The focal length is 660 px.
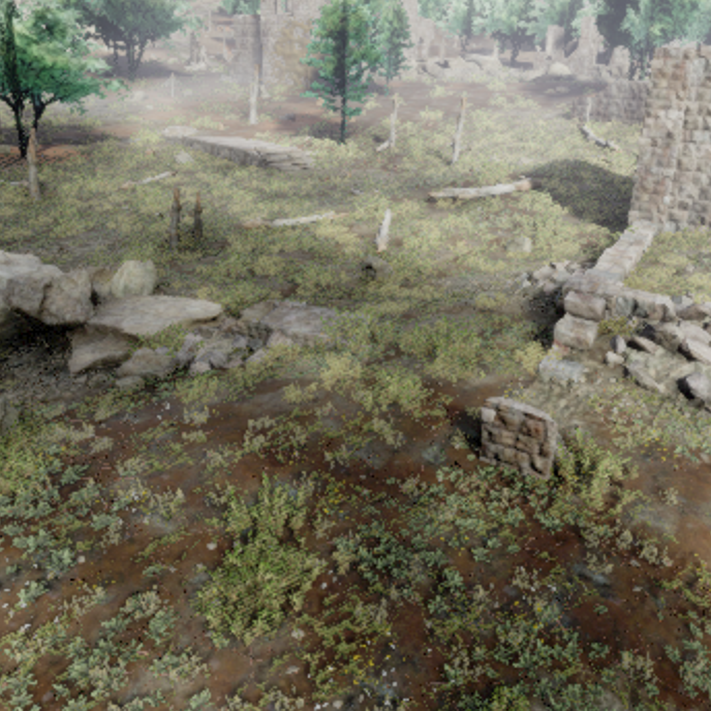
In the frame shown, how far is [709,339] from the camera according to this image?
13.7 metres

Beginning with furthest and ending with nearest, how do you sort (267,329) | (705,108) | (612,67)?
(612,67)
(705,108)
(267,329)

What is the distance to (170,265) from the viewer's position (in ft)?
75.8

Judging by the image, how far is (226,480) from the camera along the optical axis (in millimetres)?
11450

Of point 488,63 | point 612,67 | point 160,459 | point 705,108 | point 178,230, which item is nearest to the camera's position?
point 160,459

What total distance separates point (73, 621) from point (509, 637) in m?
5.79

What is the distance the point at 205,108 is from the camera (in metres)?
56.3

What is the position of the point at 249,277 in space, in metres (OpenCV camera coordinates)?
(-3.19, -2.47, 20.57)

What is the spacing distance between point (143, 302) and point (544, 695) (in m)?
15.0

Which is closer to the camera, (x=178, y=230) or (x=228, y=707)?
(x=228, y=707)

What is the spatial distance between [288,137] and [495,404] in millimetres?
39339

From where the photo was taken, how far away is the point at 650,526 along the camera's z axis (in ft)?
34.5

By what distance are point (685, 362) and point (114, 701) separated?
11530 millimetres

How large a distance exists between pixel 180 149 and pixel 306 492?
39.4 meters

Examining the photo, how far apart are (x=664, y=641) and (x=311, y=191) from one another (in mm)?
27905

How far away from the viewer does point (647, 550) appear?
33.6 feet

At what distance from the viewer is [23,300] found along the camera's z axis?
18983 mm

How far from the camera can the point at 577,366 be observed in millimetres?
13798

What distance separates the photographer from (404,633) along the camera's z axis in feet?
30.9

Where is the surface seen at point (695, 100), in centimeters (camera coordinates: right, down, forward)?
(1171, -881, 2091)

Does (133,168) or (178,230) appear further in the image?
(133,168)

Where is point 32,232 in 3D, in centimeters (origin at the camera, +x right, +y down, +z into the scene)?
(-1360, -539, 2933)
